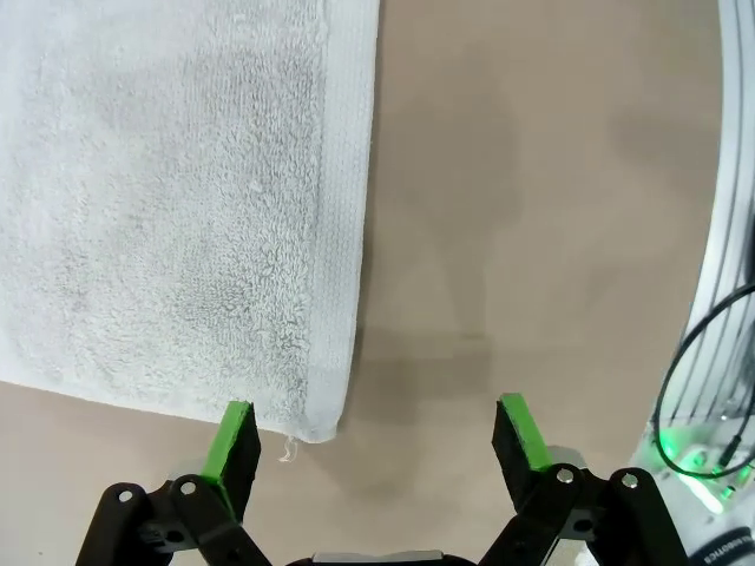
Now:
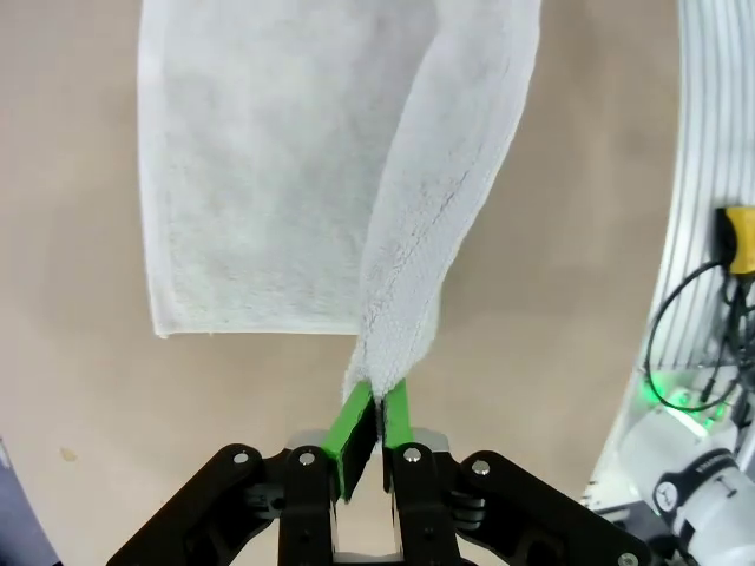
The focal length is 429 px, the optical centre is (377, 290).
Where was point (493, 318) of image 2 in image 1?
[377, 407]
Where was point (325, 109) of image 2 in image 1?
[91, 79]
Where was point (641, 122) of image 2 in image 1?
[654, 61]
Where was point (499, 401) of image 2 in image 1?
[402, 517]
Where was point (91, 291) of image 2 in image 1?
out of view
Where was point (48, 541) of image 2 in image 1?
out of view
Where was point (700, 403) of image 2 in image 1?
[718, 468]
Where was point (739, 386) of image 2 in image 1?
out of view
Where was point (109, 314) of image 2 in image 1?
out of view
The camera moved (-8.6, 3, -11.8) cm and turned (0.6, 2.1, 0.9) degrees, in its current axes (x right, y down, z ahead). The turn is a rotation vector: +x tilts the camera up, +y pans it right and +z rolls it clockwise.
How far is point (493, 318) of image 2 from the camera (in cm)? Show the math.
Same point in image 1: (377, 407)
Lens distortion: small
With the camera's turn undone = (377, 407) rotated by (-0.6, -2.1, -0.9) degrees = (363, 412)
Disparity in x = 363 − 493 = -130 px
Pixels from centre = 363 − 377 = -14 px
Depth = (focal length × move right − pixels from centre × move ahead) ÷ disparity = (429 × (-8.6) − (-14) × (-11.8)) ÷ (-130) = (-3689.4 − 165.2) ÷ (-130) = -3854.6 ÷ (-130) = 29.7 cm
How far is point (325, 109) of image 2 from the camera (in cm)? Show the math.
Same point in image 1: (91, 79)
Lens distortion: too large to triangulate
Depth ≈ 24.0 cm
